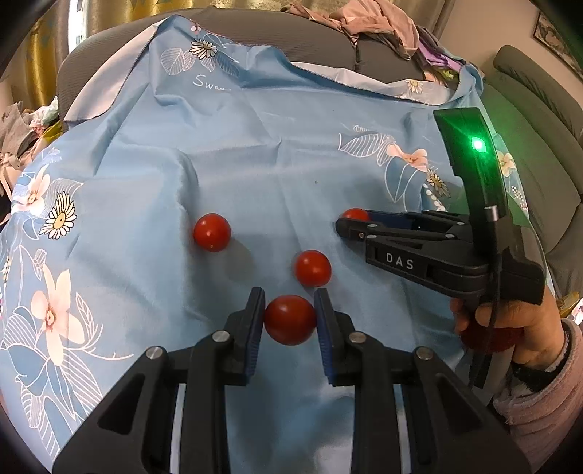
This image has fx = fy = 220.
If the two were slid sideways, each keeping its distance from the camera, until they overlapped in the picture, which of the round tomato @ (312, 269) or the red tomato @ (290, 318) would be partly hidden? the round tomato
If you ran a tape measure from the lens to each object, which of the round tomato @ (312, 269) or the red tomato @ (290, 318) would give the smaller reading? the red tomato
